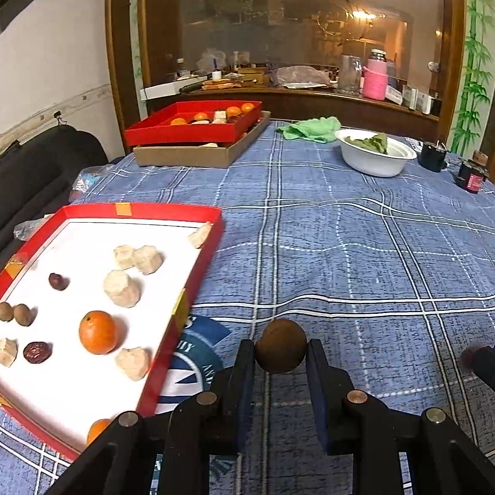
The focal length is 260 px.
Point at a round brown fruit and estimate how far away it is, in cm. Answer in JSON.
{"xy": [280, 350], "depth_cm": 11.3}
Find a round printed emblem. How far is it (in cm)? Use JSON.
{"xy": [192, 362], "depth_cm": 17.8}
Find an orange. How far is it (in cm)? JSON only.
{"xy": [98, 331], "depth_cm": 15.5}
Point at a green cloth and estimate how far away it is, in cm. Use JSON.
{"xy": [309, 128], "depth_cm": 51.6}
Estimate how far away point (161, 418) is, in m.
0.073
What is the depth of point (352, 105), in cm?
68.0
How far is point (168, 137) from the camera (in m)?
0.402
